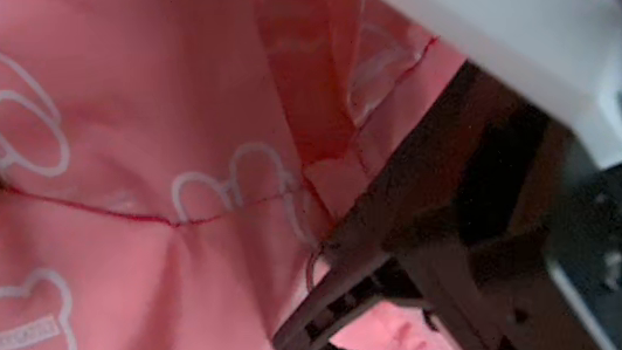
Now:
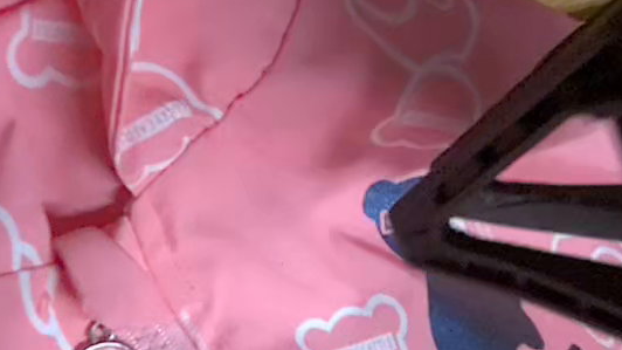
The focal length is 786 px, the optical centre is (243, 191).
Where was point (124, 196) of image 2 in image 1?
[351, 129]
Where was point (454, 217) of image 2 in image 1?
moved
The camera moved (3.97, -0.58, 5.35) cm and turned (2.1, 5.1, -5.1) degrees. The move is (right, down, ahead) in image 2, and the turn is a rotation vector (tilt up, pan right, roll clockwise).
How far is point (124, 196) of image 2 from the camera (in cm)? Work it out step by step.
Same point in image 1: (351, 129)
Lens distortion: small
Corrected for the turn = (351, 129) rotated by (-2.1, -5.1, 5.1) degrees = (284, 165)
Shift in x = 284 - 124 = 160 px
Pixels from centre = 284 - 243 = 41 px
Depth = (focal length * move right - pixels from centre * move ahead) / shift = (786 * 3.97 - 41 * 5.35) / 160 = (3120.42 - 219.35) / 160 = 2901.07 / 160 = 18.1 cm
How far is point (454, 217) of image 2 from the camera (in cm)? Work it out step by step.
Same point in image 1: it moved, so can't triangulate
Depth by eye ~ 16.9 cm
